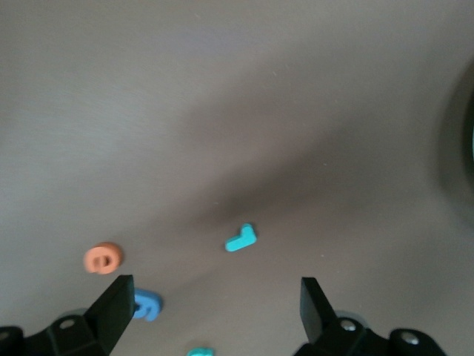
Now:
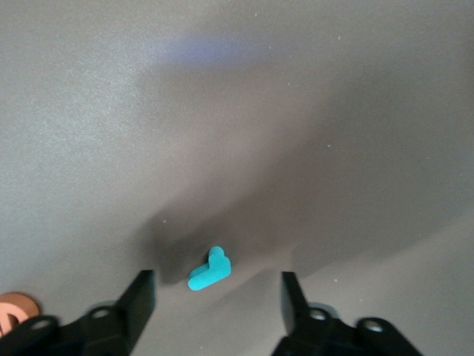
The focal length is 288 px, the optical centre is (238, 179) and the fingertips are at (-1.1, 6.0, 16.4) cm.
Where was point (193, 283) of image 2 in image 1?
[229, 247]
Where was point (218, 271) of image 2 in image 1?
[248, 239]
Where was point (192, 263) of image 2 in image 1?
[229, 232]
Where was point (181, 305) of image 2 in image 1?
[220, 261]
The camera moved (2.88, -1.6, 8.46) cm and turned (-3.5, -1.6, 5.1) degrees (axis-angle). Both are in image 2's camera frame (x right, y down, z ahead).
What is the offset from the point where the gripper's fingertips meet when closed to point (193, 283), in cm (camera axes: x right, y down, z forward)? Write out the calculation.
Match in image 1: (229, 247)
Lens distortion: small
With the camera's turn undone = (229, 247) rotated by (3.5, 1.6, -5.1) degrees = (242, 229)
Disparity in y = 229 - 283 = -54 px
Pixels from centre = 229 - 179 = 50 px
Depth = (focal length * move down - pixels from centre * move ahead) / disparity = (288 * (-1.6) - 50 * 8.46) / (-54) = (-460.8 - 423) / (-54) = -883.8 / (-54) = 16.4 cm
Right of the camera = (x - centre x) * depth / focal length = (193 - 238) * 16.4 / 288 = -2.6 cm
Down from the camera = (y - centre y) * depth / focal length = (283 - 179) * 16.4 / 288 = 5.9 cm
Offset = (right, down, depth) - fingertips = (-2.6, 5.9, 16.4) - (-1.1, 6.0, 16.4) = (-1.5, -0.1, 0.0) cm
Between the fingers? yes
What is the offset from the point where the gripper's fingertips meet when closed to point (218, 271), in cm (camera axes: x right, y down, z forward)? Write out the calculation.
Match in image 1: (248, 239)
Lens distortion: small
With the camera's turn undone = (248, 239) rotated by (3.5, 1.6, -5.1) degrees = (260, 219)
Disparity in y = 219 - 271 = -52 px
Pixels from centre = 219 - 179 = 40 px
Depth = (focal length * move down - pixels from centre * move ahead) / disparity = (288 * (-1.6) - 40 * 8.46) / (-52) = (-460.8 - 338.4) / (-52) = -799.2 / (-52) = 15.4 cm
Right of the camera = (x - centre x) * depth / focal length = (218 - 238) * 15.4 / 288 = -1.1 cm
Down from the camera = (y - centre y) * depth / focal length = (271 - 179) * 15.4 / 288 = 4.9 cm
Offset = (right, down, depth) - fingertips = (-1.1, 4.9, 15.4) - (-1.1, 6.0, 16.4) = (0.0, -1.1, -1.0) cm
Between the fingers? maybe
